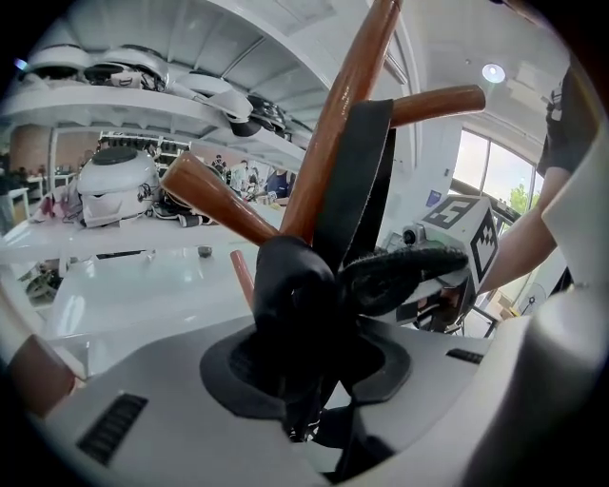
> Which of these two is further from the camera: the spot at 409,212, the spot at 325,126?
The spot at 409,212.
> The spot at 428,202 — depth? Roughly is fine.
Approx. 3.3 metres.
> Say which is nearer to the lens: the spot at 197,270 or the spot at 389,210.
The spot at 197,270.
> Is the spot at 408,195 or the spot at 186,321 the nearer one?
The spot at 186,321.
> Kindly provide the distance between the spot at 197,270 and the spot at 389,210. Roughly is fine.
Approx. 4.5 metres.
